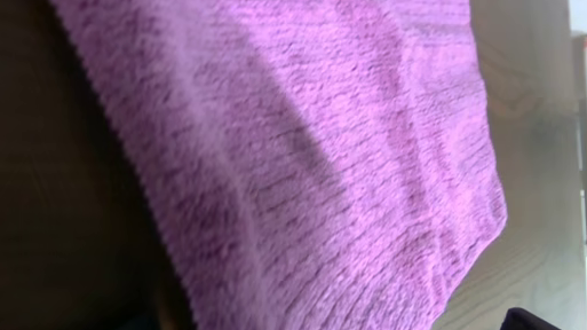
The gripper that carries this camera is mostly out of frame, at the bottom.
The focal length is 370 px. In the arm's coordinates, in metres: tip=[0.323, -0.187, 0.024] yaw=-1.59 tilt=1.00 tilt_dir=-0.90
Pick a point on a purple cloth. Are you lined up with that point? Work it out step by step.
Purple cloth: pixel (293, 96)
Going straight down, the gripper lands at: (249, 310)
Offset right in the image ≈ 0.022 m
Offset up in the image ≈ 0.076 m
Image right, in the arm's axes = (cos(yaw), sin(yaw)) = (cos(-1.59), sin(-1.59)) = (-0.019, -1.000)
Image up, in the arm's axes = (-sin(yaw), cos(yaw)) = (1.000, -0.019)
Move = offset right × image right + offset up × image up = 0.022 × (-0.019, -1.000) + 0.076 × (1.000, -0.019) = (0.076, -0.023) m
New position = tip + move = (0.323, -0.187) + (0.076, -0.023) = (0.399, -0.210) m
Distance to move = √(0.076² + (-0.023)²) = 0.079 m
Lined up (within 0.02 m)? 0.079 ≥ 0.02, so no
